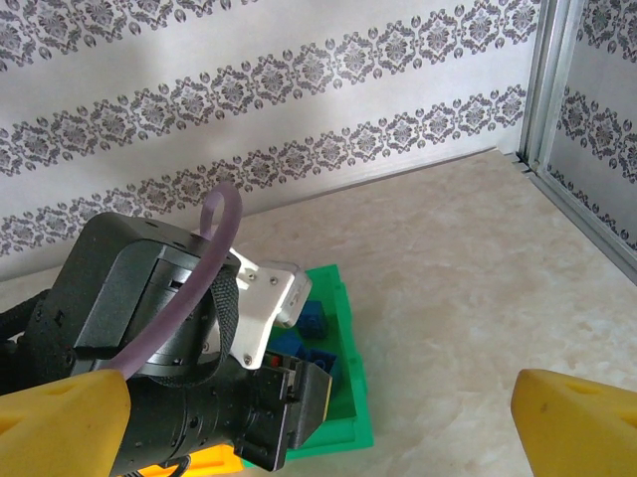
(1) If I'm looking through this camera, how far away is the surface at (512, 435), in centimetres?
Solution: 35 cm
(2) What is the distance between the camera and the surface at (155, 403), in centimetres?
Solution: 18 cm
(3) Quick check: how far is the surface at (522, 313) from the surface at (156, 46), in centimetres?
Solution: 56 cm
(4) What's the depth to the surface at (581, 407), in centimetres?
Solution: 7 cm
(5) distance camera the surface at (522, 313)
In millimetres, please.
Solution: 437 mm
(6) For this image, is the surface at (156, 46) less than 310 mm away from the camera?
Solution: no
